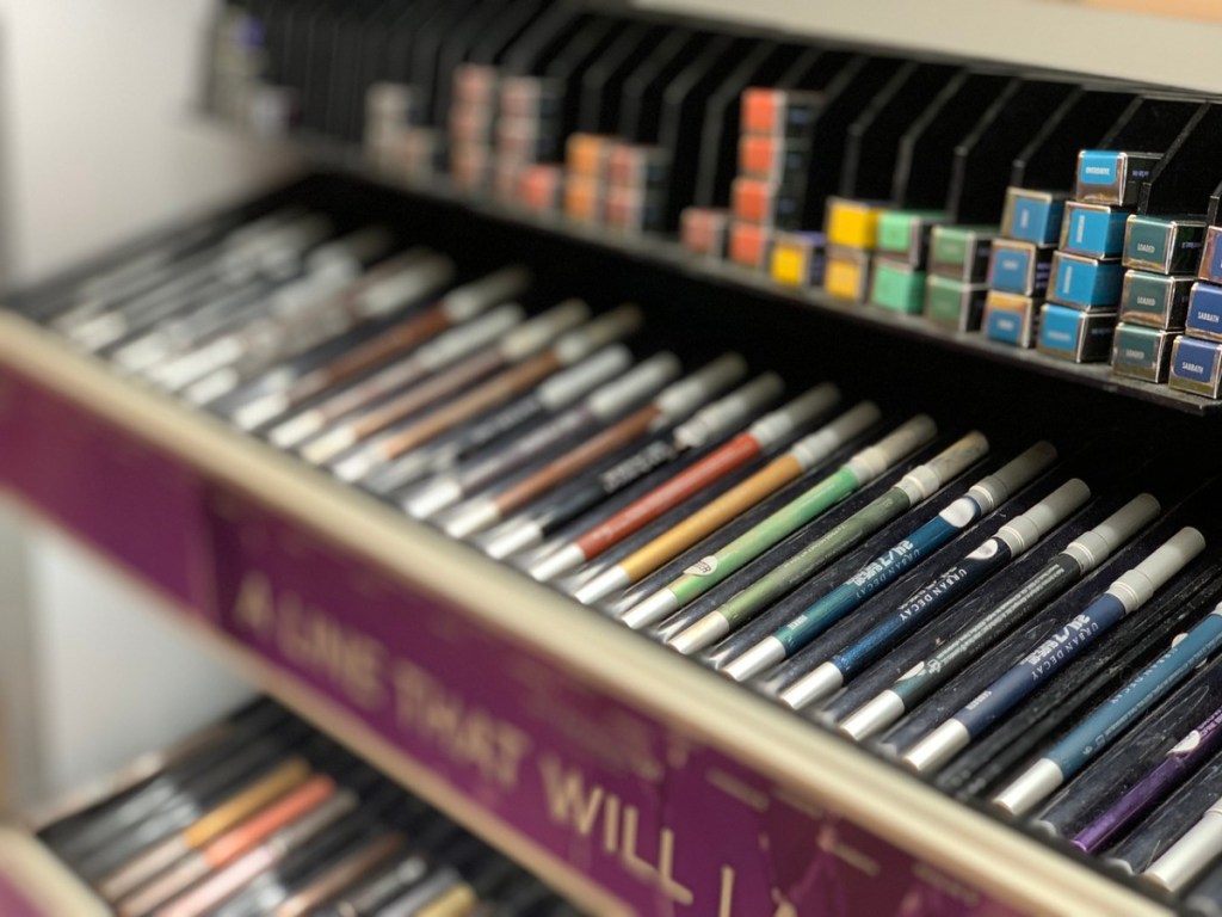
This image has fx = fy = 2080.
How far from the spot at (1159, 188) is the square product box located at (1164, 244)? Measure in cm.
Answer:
1.7 cm
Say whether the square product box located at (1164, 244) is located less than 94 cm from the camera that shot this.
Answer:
yes
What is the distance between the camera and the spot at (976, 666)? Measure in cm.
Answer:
59.3 cm
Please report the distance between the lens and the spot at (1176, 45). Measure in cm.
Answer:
59.8 cm
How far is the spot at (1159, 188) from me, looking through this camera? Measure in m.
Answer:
0.588 m
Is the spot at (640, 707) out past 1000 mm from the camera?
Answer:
no
